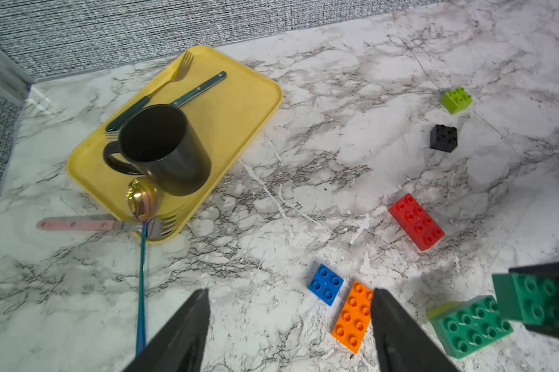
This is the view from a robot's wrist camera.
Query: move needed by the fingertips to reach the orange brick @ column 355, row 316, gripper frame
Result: Estimate: 79 mm to the right, 187 mm down and 114 mm forward.
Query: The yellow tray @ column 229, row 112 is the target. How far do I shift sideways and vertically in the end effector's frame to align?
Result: To center the yellow tray @ column 229, row 112 on the tool axis, the gripper moves 92 mm to the left and 33 mm down.
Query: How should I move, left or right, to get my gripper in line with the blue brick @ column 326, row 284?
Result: Right, that's it.
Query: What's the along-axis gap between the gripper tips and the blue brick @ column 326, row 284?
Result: Something like 134 mm.
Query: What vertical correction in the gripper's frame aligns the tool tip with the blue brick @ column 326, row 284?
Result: The up/down offset of the blue brick @ column 326, row 284 from the tool axis, in the end effector's frame, is 162 mm down.
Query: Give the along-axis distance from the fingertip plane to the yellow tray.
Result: Around 339 mm to go.
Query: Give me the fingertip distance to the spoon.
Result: 290 mm, roughly.
